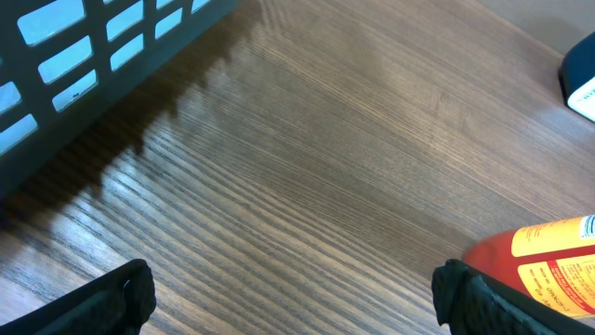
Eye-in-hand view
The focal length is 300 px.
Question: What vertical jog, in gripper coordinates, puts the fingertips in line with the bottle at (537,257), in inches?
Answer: 2.2 down

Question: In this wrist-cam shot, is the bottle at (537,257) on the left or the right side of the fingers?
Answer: right

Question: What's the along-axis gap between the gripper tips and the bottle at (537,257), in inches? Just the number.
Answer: 2.7

